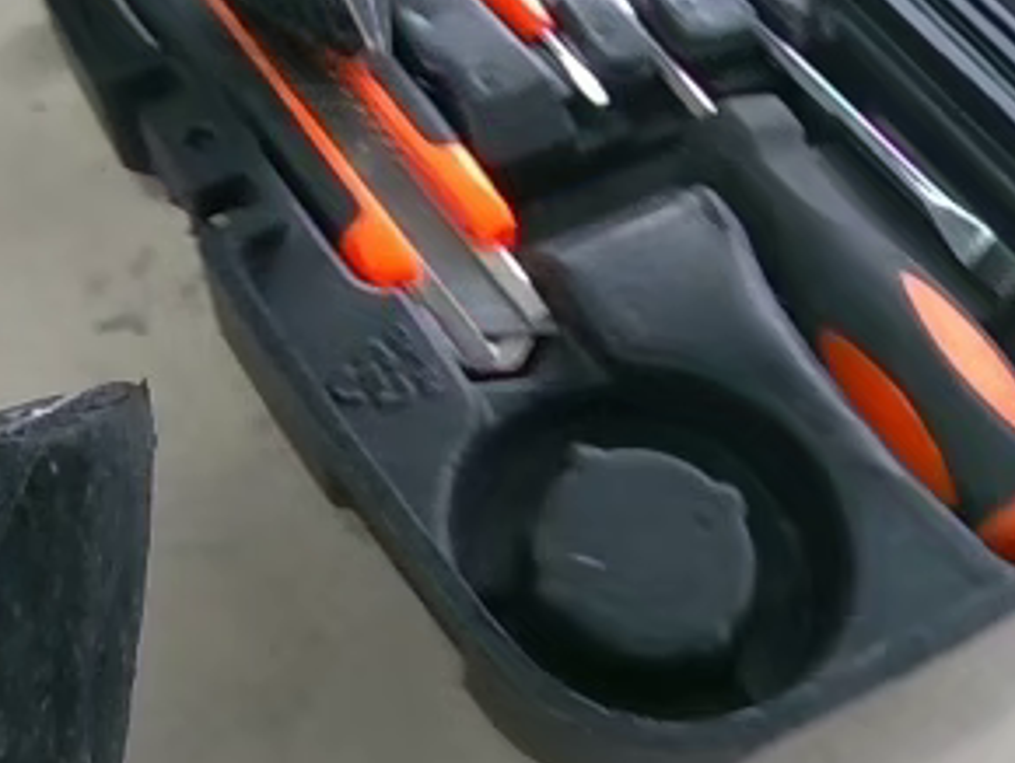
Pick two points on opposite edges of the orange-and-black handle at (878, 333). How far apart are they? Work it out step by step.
Real size ≈ 2.4 cm
Endpoints: (830, 377), (937, 282)
Size in the image = sqrt((937 - 830)^2 + (377 - 282)^2) = 143 px
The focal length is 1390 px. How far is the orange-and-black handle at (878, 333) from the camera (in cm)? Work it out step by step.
Depth = focal length * real size / size in the image = 1390 * 2.4 / 143 = 23.3 cm
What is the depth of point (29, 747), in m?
0.076
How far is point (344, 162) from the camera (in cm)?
23.5
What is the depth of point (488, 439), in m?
0.206
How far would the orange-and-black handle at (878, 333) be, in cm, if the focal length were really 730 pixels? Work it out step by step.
Depth = focal length * real size / size in the image = 730 * 2.4 / 143 = 12.3 cm
